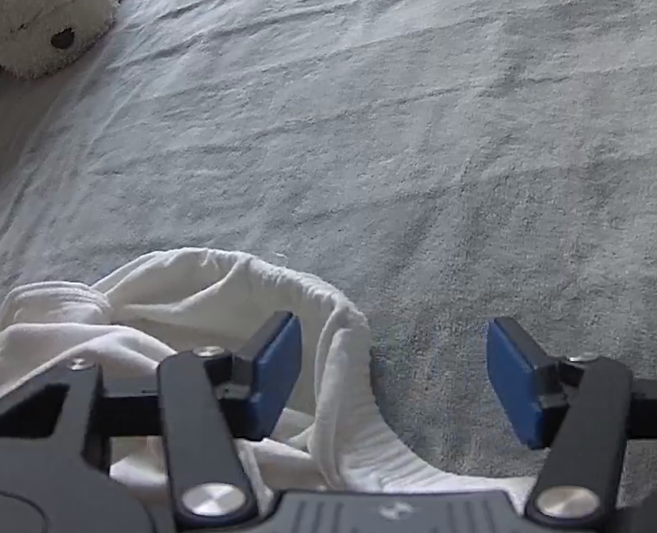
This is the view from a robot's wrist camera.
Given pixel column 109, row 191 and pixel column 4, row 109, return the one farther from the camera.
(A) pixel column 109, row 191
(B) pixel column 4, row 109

B

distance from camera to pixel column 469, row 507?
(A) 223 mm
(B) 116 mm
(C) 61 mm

C

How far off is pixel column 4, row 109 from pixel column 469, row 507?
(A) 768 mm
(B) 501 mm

B

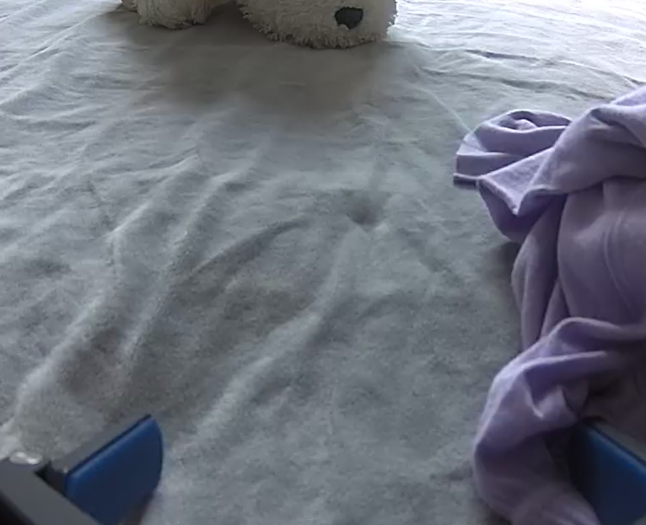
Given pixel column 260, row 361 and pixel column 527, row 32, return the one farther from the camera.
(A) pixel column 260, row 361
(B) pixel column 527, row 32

B

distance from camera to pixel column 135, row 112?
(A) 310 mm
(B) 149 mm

A

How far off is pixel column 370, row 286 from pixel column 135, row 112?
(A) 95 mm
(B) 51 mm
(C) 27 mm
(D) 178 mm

D

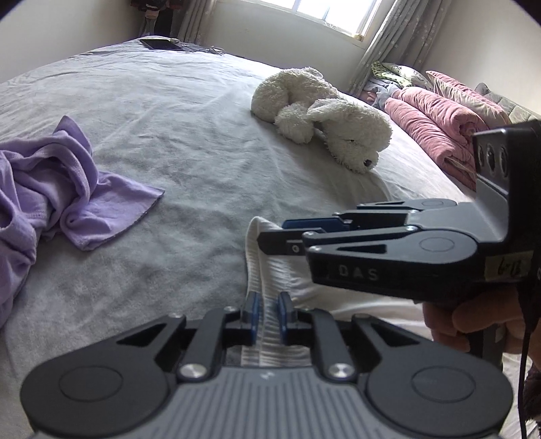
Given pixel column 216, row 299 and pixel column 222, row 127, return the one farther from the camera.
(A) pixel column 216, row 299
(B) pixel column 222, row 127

B

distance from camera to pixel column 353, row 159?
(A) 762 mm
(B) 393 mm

B

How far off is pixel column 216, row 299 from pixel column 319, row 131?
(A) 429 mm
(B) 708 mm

A

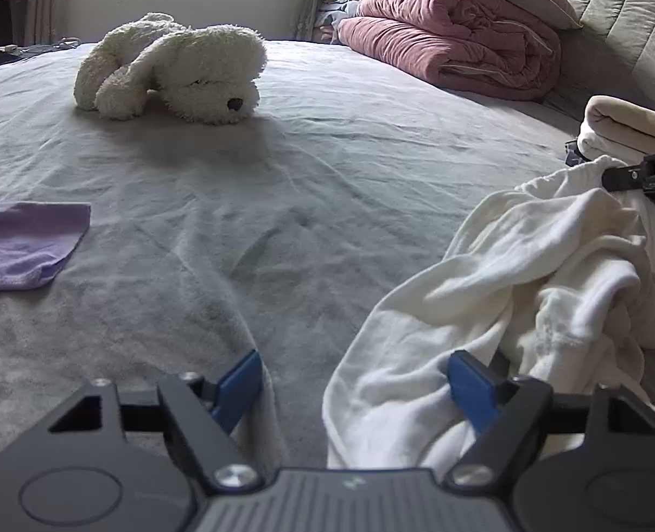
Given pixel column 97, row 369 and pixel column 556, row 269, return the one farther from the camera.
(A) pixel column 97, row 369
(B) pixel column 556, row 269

B

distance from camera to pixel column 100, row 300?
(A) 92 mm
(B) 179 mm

B

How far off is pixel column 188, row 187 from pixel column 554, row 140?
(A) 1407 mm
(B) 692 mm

B

